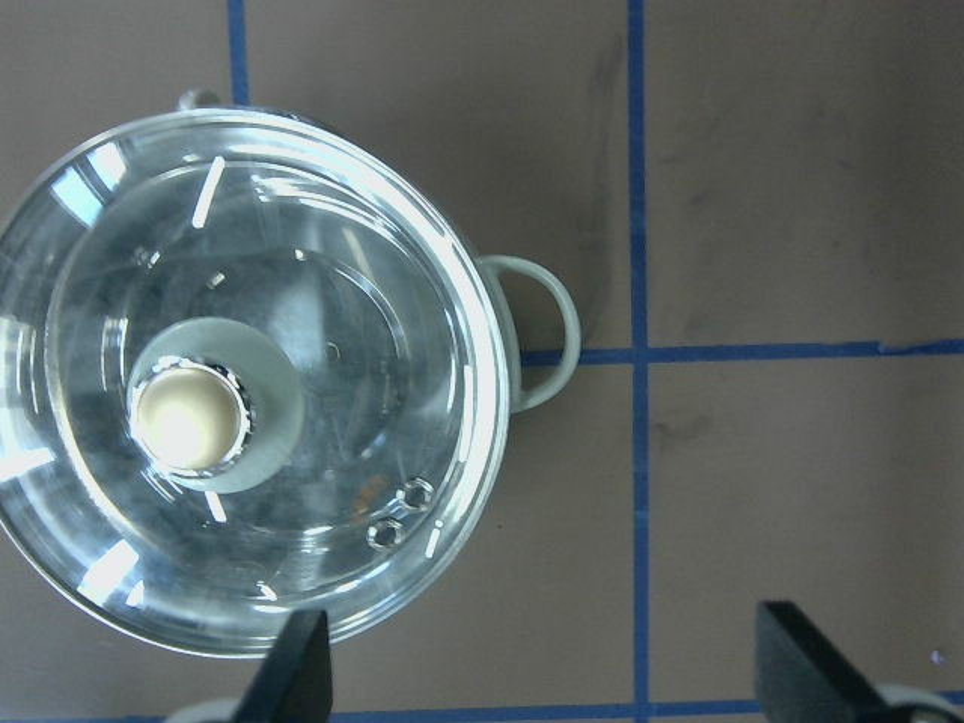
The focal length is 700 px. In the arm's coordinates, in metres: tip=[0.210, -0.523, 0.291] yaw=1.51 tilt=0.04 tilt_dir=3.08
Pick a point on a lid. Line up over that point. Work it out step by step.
Lid: pixel (256, 390)
Spot straight below the gripper: (506, 430)
Gap right in the picture ≈ -0.098 m
Gap up in the picture ≈ 0.044 m
Picture right, in the arm's axes = (cos(yaw), sin(yaw)) = (cos(1.51), sin(1.51)) = (0.061, 0.998)
Picture up, in the arm's axes = (-sin(yaw), cos(yaw)) = (-0.998, 0.061)
Move = gap right × picture right + gap up × picture up = -0.098 × (0.061, 0.998) + 0.044 × (-0.998, 0.061) = (-0.050, -0.095) m
Target = tip + move = (0.210, -0.523) + (-0.050, -0.095) = (0.160, -0.618) m
Distance to move = √((-0.050)² + (-0.095)²) = 0.107 m
Lined up before moving (within 0.02 m)? 0.107 ≥ 0.02, so no
